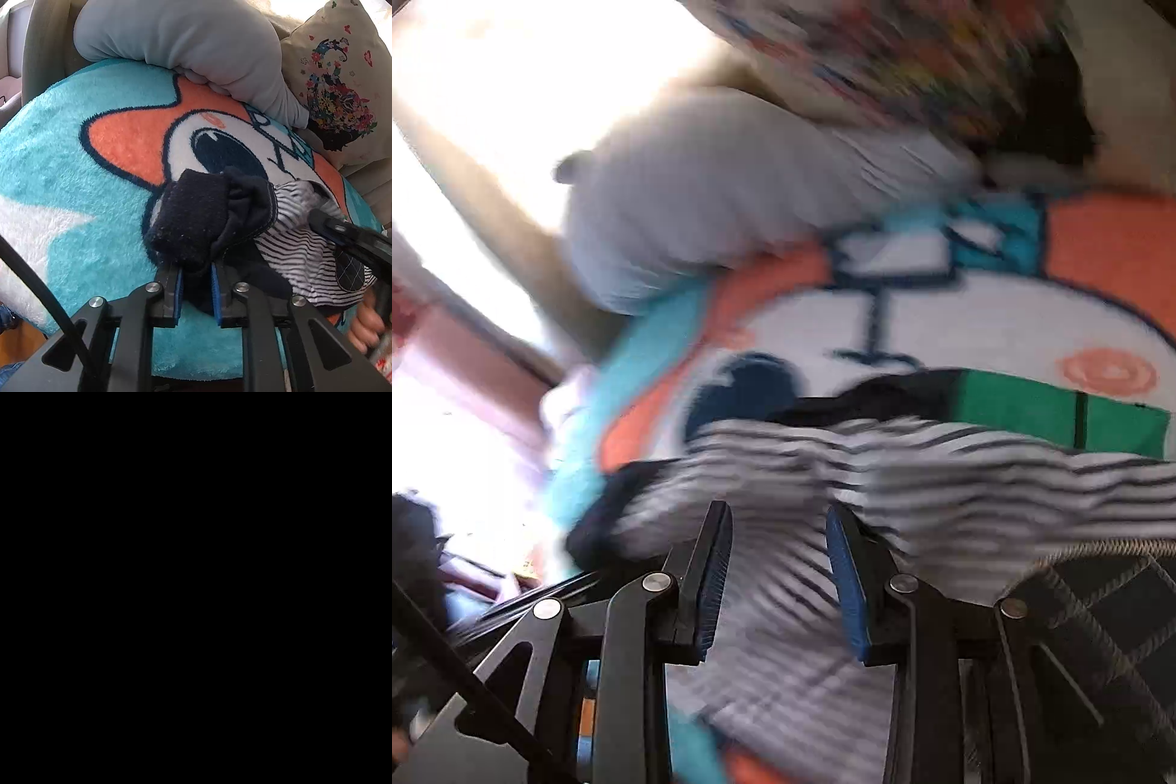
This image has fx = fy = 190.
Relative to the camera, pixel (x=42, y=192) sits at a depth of 10.6 centimeters.
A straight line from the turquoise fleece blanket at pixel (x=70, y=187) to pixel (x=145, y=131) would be 9.1 centimeters long.
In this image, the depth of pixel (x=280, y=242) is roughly 15.7 centimeters.
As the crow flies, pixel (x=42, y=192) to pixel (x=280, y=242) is 20.8 centimeters.
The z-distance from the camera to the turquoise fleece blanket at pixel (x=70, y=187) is 11.9 centimeters.
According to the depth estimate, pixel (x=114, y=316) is 6.1 centimeters from the camera.
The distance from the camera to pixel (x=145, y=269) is 11.6 centimeters.
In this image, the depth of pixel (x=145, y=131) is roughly 17.3 centimeters.
